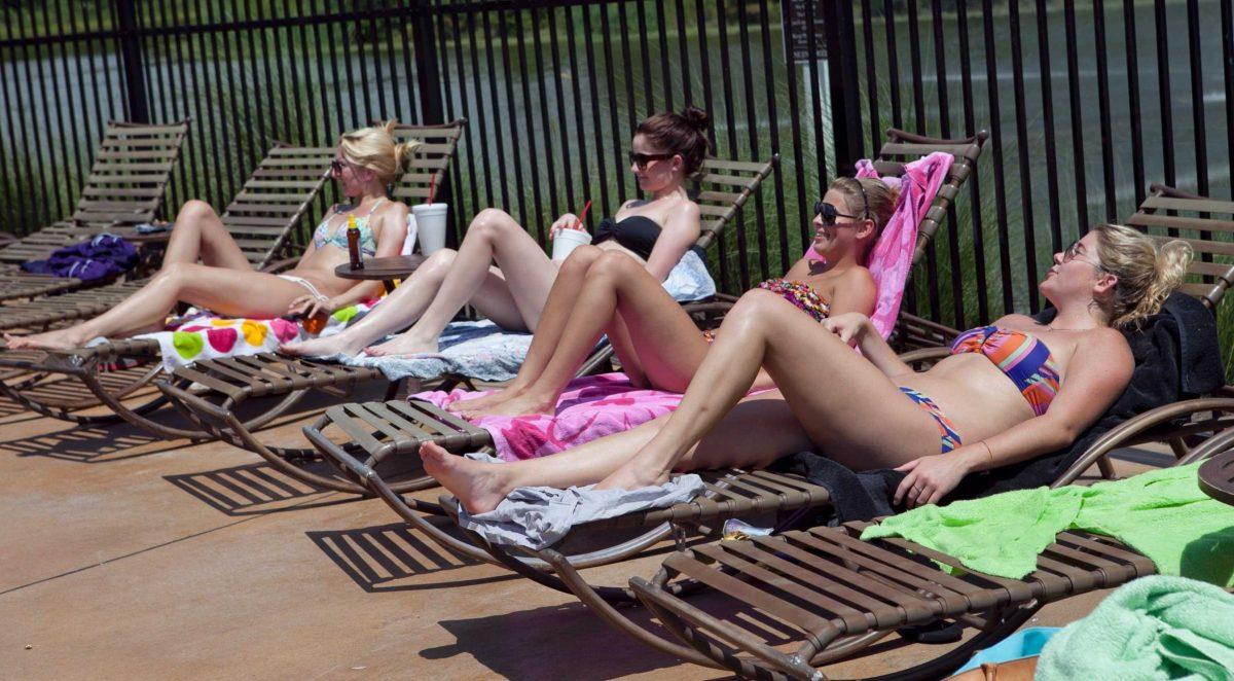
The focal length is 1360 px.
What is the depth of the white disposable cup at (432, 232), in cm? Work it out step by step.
Edge pixels: (429, 203), (429, 255)
Real size: about 22.9 cm
Size in pixels = 255 - 203 = 52 px
Distance from the camera = focal length * real size / size in pixels = 1360 * 22.9 / 52 = 598.9 cm
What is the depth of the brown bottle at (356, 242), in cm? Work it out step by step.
Edge pixels: (351, 215), (357, 270)
Real size: about 23.4 cm
Size in pixels = sqrt((357 - 351)^2 + (270 - 215)^2) = 55 px
Distance from the camera = focal length * real size / size in pixels = 1360 * 23.4 / 55 = 578.6 cm
